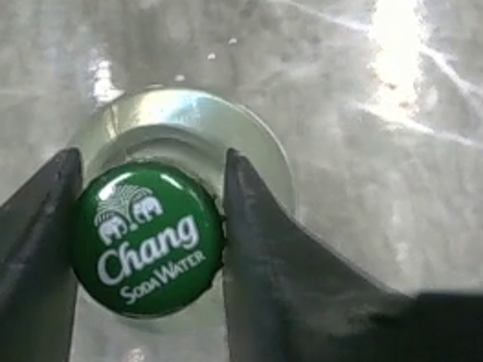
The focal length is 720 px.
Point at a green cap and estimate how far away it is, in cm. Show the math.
Location: (149, 237)
Endpoints: (147, 162), (147, 316)
Size in the image = 316 - 162 = 154 px
Actual size: about 2.6 cm
Distance from the camera = focal length * actual size / size in the image = 720 * 2.6 / 154 = 12.2 cm
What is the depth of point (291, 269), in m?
0.085
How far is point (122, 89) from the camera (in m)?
0.300
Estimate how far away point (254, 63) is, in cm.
29.2
